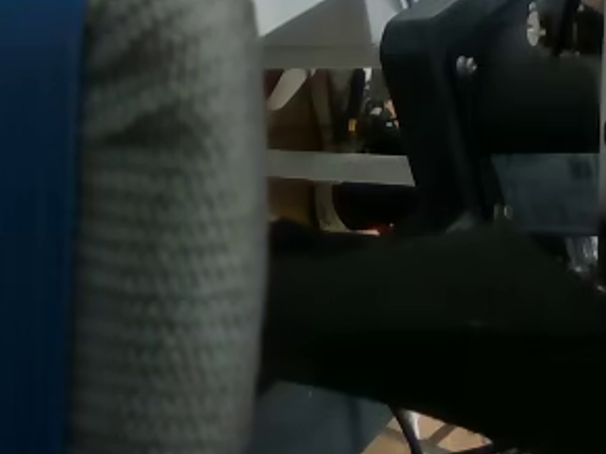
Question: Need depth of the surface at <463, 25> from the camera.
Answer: The depth at the surface at <463, 25> is 547 mm.

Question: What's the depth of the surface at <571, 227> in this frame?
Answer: The distance between the camera and the surface at <571, 227> comes out to 540 mm.

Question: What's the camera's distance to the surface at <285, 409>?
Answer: From the look of it, the surface at <285, 409> is 545 mm from the camera.

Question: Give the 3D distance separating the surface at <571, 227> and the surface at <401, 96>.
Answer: Measured point to point, the surface at <571, 227> and the surface at <401, 96> are 90 mm apart.

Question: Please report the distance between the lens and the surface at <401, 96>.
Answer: The surface at <401, 96> lies at roughly 545 mm from the camera.

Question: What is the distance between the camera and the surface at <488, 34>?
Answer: From the lens, the surface at <488, 34> is about 554 mm away.

